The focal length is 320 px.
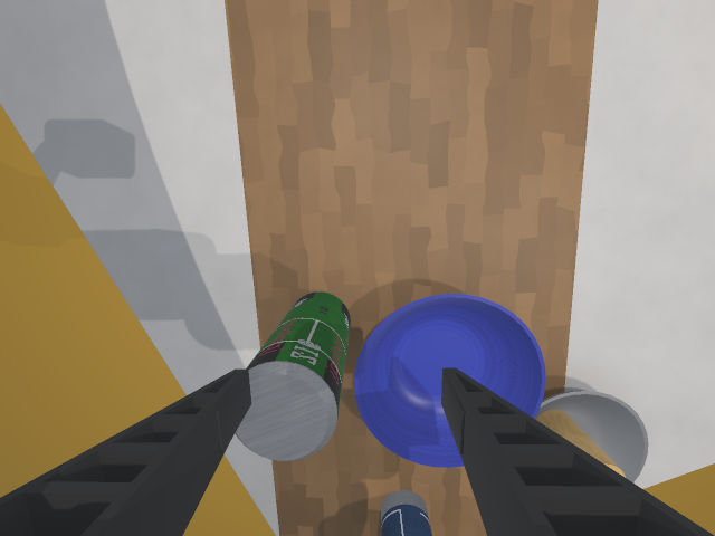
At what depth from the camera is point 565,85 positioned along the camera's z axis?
0.24 meters

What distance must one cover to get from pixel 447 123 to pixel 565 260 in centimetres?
14.9

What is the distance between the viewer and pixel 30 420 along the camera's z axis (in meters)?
1.19

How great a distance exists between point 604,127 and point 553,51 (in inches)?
2.74

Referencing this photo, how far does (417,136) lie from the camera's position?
25.0 cm

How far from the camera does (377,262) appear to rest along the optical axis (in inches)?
10.60

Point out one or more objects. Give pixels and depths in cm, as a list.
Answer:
- can (298, 381): 14.5 cm
- bowl (419, 359): 28.0 cm

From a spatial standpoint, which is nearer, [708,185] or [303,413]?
[303,413]

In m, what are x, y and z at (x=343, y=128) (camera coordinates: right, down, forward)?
(-0.011, -0.109, 0.250)

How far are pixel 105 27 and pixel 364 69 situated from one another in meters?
0.20

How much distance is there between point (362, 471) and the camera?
307 millimetres

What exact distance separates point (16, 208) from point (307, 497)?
136.2 centimetres

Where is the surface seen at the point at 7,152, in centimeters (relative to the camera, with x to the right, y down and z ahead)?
(-111.2, -36.7, 101.2)

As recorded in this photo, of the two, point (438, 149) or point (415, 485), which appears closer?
point (438, 149)

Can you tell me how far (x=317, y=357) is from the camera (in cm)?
16.2

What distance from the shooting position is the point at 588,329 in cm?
27.5

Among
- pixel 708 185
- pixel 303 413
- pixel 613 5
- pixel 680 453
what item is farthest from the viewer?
pixel 680 453

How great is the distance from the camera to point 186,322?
0.28 metres
